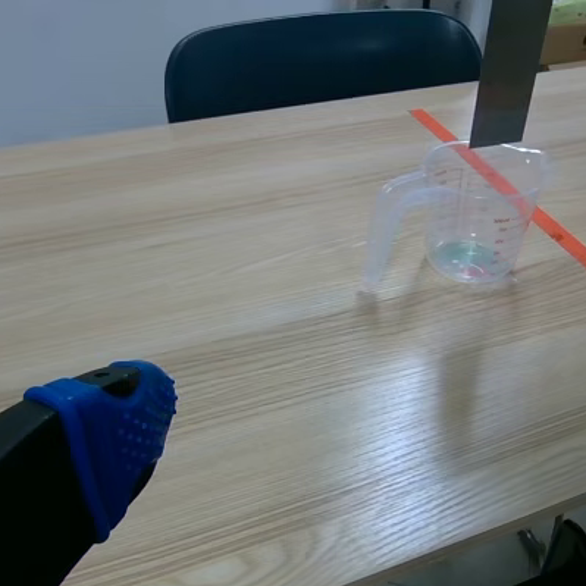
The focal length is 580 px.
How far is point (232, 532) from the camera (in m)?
0.31
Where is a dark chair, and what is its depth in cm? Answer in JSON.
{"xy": [323, 52], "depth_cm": 75.6}
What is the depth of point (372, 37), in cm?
77.4
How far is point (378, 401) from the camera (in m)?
0.38
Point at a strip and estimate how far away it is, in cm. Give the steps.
Position in the image: (511, 66)
Endpoints: (481, 68), (534, 78)
Apparent span = √((534 - 481)² + (78 - 68)²) = 54 px
Physical span ≈ 3.3 cm
Distance from the camera = focal length · physical span / apparent span = 580 · 3.3 / 54 = 35.4 cm
